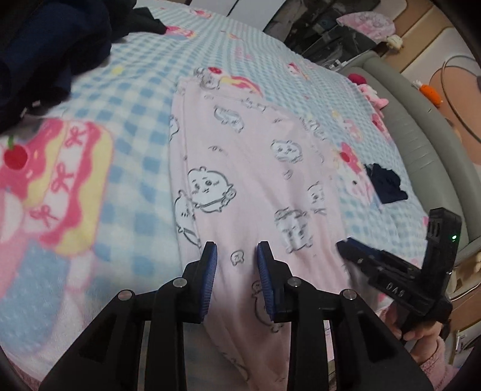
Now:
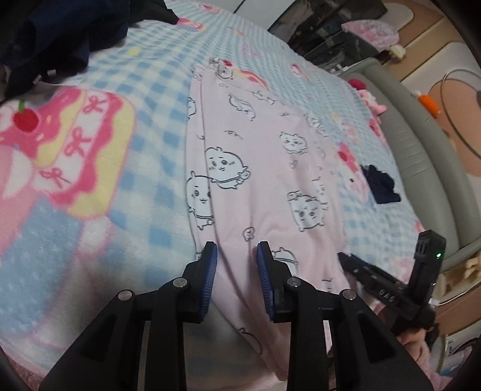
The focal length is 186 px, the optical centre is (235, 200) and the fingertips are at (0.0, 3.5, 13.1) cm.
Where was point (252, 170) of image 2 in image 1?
[238, 189]
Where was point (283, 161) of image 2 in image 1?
[274, 174]
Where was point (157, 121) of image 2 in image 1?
[136, 147]
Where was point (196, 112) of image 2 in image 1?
[178, 130]
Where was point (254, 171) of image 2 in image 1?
[240, 189]
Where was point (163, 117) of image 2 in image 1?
[143, 142]
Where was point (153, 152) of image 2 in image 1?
[132, 181]
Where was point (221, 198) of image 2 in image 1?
[205, 222]
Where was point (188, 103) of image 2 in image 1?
[170, 121]
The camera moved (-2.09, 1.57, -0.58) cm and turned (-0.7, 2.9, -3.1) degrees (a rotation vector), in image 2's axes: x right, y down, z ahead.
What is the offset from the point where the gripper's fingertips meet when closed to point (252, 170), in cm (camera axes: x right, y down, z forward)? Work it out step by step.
In image 1: (238, 189)
Lens distortion: small
Without the rotation = (238, 189) rotated by (0.7, -2.9, 3.1) degrees = (229, 187)
Disparity in x = 229 − 252 = -23 px
Pixels from centre = 229 − 235 = -6 px
Depth = (focal length × move right − pixels from centre × move ahead) ÷ disparity = (186 × (-2.09) − (-6) × (-0.58)) ÷ (-23) = (-388.74 − 3.48) ÷ (-23) = -392.22 ÷ (-23) = 17.1 cm
Right of the camera = (x − centre x) × depth ÷ focal length = (252 − 235) × 17.1 ÷ 186 = 1.6 cm
Down from the camera = (y − centre y) × depth ÷ focal length = (170 − 200) × 17.1 ÷ 186 = -2.8 cm
From the fingertips = (right, down, depth) − fingertips = (1.6, -2.8, 17.1) − (0.0, 3.5, 13.1) = (1.6, -6.3, 4.0) cm
Between the fingers? no
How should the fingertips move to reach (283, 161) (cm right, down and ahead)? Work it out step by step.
In image 1: (274, 174)
Lens distortion: too large to triangulate
Estimated depth ≈ 20.1 cm
Right of the camera = (x − centre x) × depth ÷ focal length = (283 − 235) × 20.1 ÷ 186 = 5.2 cm
Down from the camera = (y − centre y) × depth ÷ focal length = (161 − 200) × 20.1 ÷ 186 = -4.2 cm
From the fingertips = (right, down, depth) − fingertips = (5.2, -4.2, 20.1) − (0.0, 3.5, 13.1) = (5.2, -7.7, 7.0) cm
Between the fingers? no
